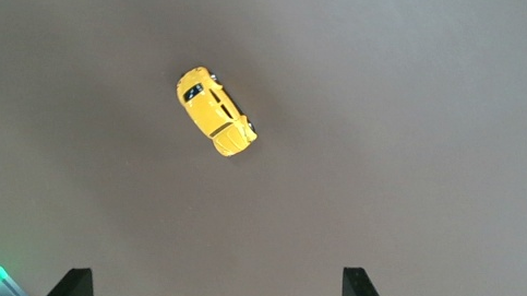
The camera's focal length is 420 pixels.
i wonder if the yellow beetle car is wider than 7.4 centimetres
1: No
2: Yes
1
What is the longest dimension of the yellow beetle car?
1: 2.6 centimetres
2: 1.3 centimetres
3: 10.5 centimetres
4: 5.2 centimetres
3
Camera-to-yellow beetle car range?
1: 44.8 centimetres
2: 23.1 centimetres
3: 87.1 centimetres
1
